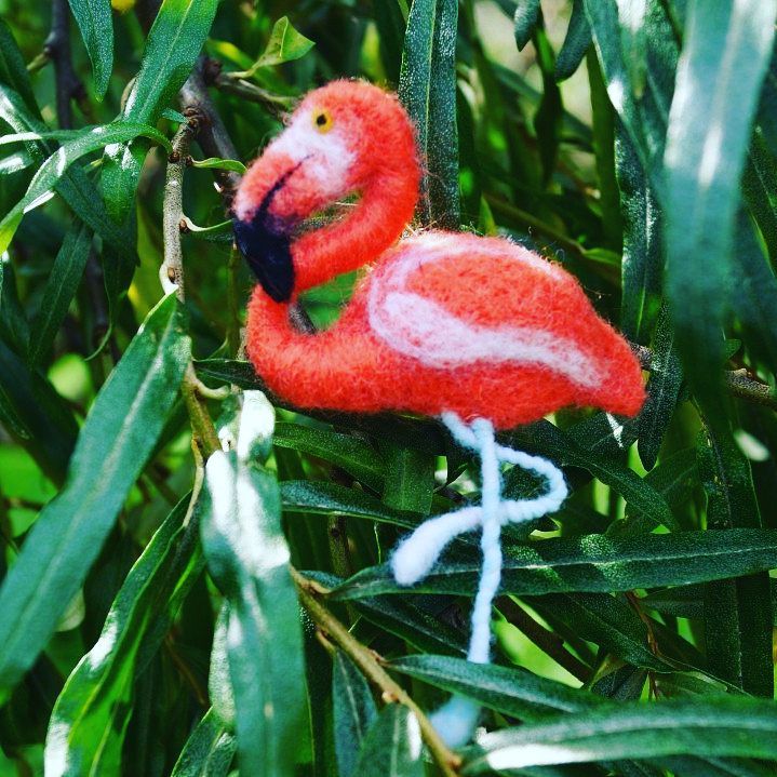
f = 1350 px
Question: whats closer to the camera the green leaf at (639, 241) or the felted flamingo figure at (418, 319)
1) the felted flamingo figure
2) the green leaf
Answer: 1

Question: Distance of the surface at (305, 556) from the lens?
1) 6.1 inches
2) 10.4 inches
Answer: 2

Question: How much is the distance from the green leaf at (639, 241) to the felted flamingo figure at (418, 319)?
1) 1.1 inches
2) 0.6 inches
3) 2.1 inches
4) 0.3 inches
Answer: 3

